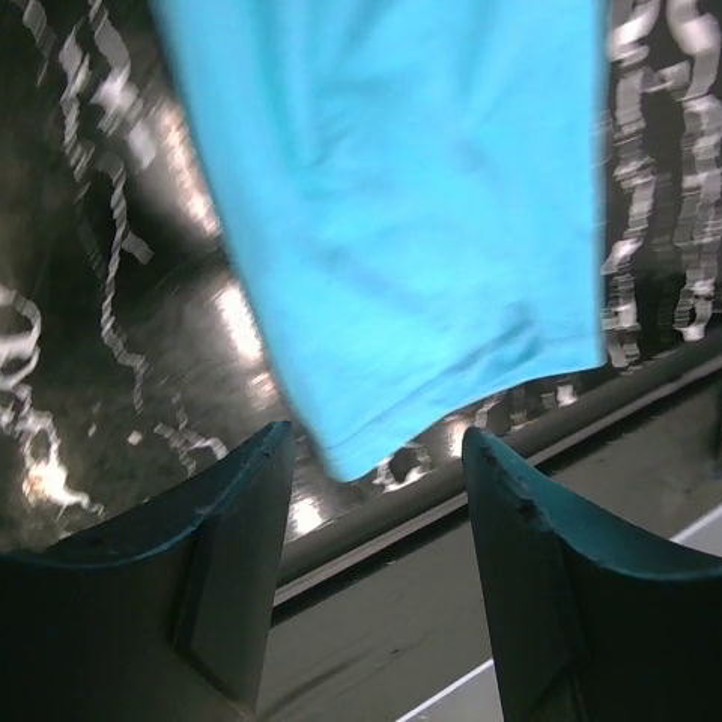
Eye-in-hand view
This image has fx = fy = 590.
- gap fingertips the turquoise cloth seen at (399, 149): 4.9 inches
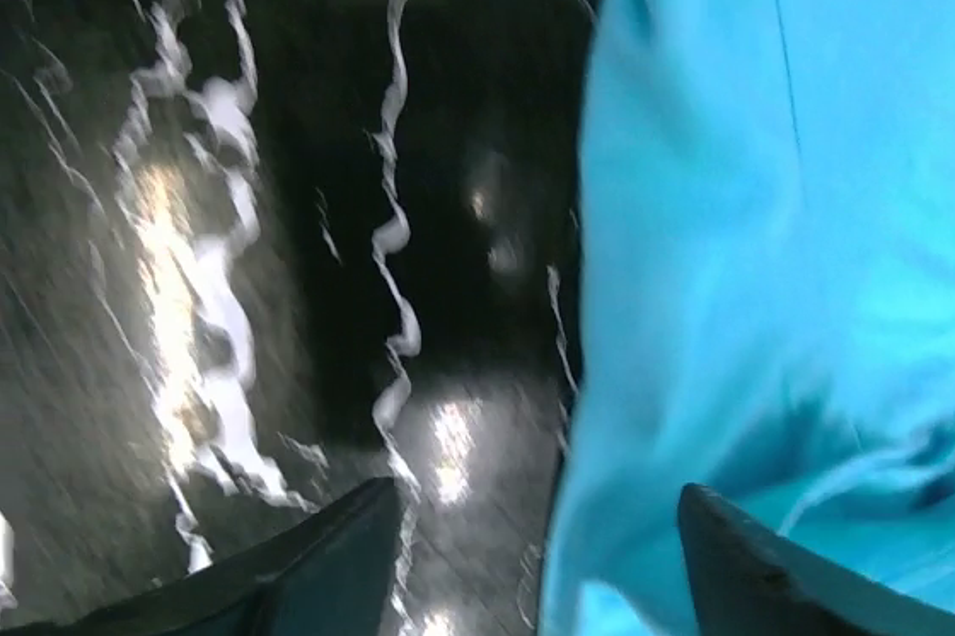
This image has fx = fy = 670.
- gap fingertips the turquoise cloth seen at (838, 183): 3.9 inches
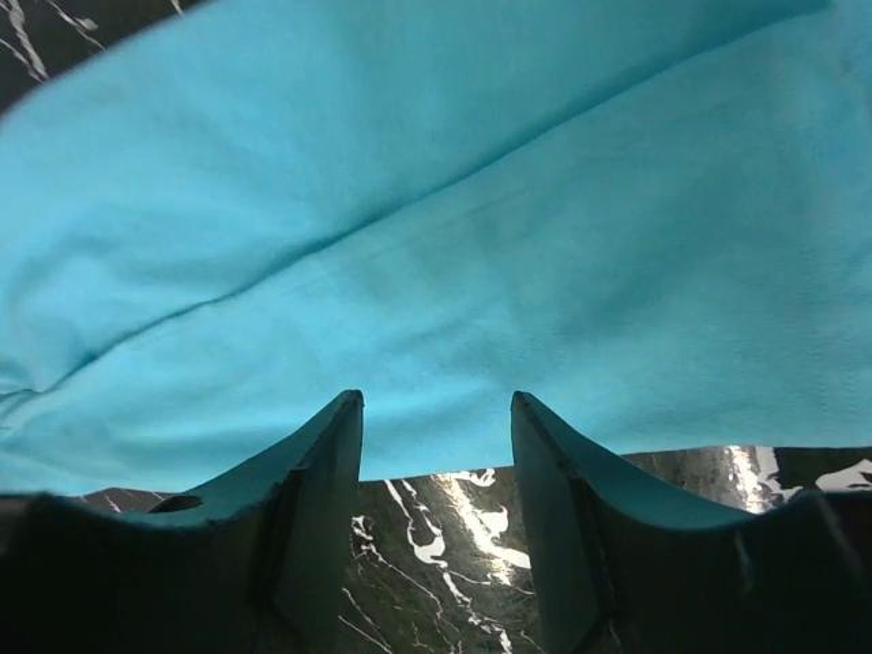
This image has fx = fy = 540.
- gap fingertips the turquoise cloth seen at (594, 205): 2.9 inches
